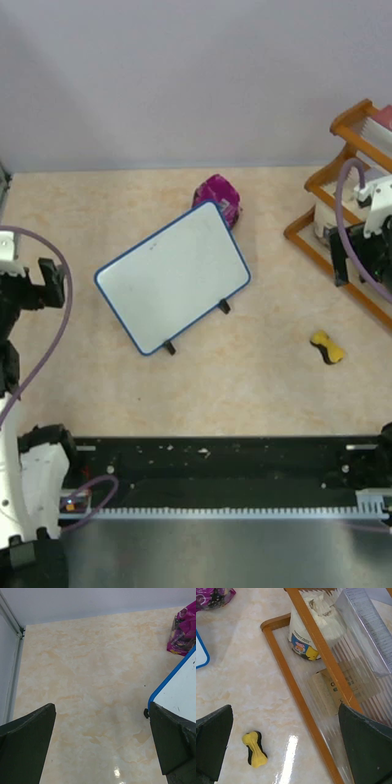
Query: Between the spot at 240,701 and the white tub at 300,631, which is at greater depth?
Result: The spot at 240,701
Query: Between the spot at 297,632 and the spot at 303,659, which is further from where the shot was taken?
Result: The spot at 303,659
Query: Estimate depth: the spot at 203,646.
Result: About 0.370 metres
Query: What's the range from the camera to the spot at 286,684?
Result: About 0.443 metres
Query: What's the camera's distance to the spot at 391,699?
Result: About 0.399 metres
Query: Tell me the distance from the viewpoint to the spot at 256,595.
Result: About 0.485 metres
